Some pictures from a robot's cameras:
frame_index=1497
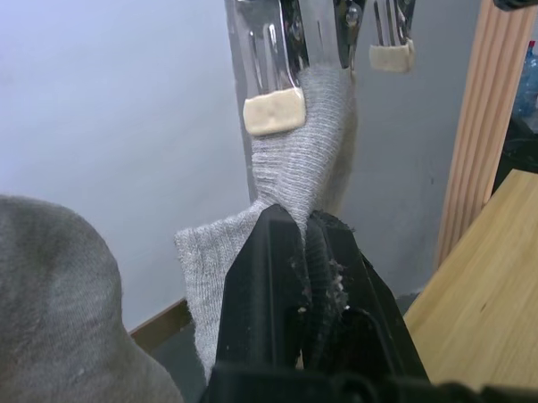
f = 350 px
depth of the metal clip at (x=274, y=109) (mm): 103
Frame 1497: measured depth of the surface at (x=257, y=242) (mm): 78
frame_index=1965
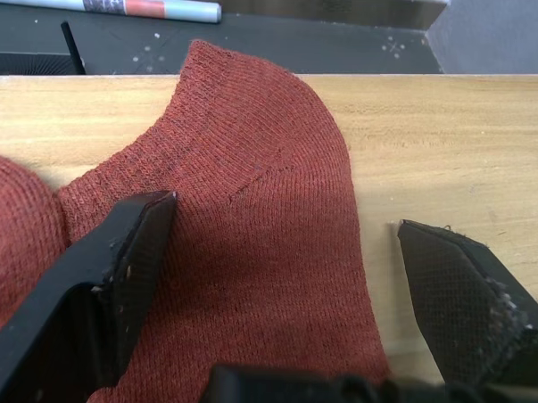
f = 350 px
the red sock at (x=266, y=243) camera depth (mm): 104
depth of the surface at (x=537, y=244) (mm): 126
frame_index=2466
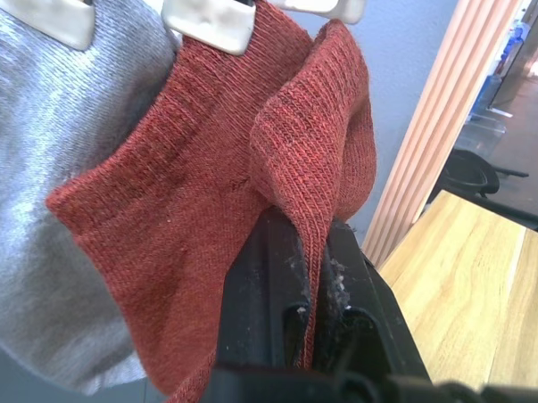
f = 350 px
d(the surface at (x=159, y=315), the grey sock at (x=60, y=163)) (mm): 53
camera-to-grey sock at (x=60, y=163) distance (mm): 88
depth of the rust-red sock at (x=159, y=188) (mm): 95
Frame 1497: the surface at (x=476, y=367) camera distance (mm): 234
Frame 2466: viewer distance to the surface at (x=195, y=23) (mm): 87
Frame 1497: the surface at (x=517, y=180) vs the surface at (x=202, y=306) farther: surface at (x=517, y=180)
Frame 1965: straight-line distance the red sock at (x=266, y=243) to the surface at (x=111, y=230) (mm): 46
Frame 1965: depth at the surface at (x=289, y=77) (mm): 127
